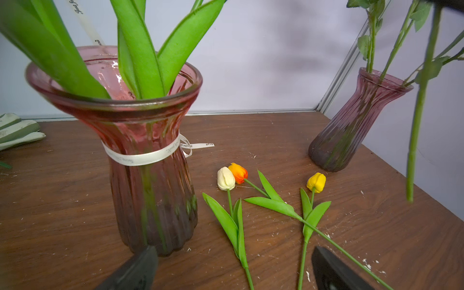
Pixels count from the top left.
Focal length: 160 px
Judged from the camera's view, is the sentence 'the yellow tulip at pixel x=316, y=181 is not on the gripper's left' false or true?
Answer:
true
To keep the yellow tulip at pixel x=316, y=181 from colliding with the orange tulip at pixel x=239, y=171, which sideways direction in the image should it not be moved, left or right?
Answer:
left
